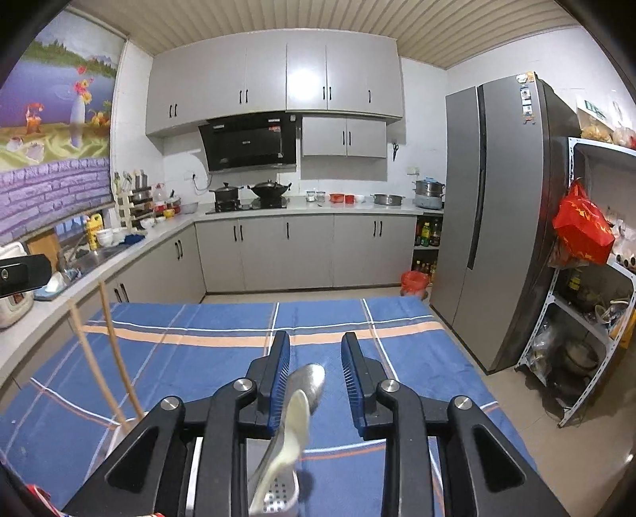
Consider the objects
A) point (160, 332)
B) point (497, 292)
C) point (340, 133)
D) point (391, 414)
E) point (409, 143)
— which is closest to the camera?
point (391, 414)

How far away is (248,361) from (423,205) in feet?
7.444

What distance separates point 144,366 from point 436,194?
2433 millimetres

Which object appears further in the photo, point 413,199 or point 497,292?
point 413,199

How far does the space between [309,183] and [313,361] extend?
89.05 inches

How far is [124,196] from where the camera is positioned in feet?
4.567

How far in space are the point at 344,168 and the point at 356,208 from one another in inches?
22.81

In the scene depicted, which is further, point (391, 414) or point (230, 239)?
point (230, 239)

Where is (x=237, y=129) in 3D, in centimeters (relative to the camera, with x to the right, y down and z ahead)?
(-69.9, -133.7, 186.9)

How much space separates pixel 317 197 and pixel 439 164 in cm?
148.6

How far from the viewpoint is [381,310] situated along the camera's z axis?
0.481m

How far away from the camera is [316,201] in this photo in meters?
2.342

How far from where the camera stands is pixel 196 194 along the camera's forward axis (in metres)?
2.274

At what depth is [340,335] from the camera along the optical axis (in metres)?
0.412

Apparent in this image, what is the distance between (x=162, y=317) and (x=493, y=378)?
65.78 inches

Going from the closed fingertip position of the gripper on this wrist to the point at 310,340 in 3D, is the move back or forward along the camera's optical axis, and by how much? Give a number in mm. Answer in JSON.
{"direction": "forward", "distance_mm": 272}

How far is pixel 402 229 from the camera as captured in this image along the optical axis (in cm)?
206.0

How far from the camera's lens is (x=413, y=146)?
224.4 cm

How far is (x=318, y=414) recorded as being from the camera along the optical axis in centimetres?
26.4

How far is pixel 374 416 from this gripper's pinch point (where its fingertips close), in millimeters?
66

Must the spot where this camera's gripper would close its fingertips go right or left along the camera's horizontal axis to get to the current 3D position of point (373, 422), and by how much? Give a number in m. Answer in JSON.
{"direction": "right", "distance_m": 0.017}

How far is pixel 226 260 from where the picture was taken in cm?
204.6

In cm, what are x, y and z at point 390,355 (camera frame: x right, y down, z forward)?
(12.0, 12.7, 35.9)

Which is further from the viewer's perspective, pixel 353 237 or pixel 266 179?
pixel 266 179

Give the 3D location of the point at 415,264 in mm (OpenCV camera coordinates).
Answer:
(991, -104, 2259)

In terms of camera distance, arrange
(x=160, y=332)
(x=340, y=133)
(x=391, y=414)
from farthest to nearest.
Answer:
(x=340, y=133)
(x=160, y=332)
(x=391, y=414)

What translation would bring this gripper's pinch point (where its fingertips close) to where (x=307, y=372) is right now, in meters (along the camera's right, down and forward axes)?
(-0.006, 0.039, 0.050)
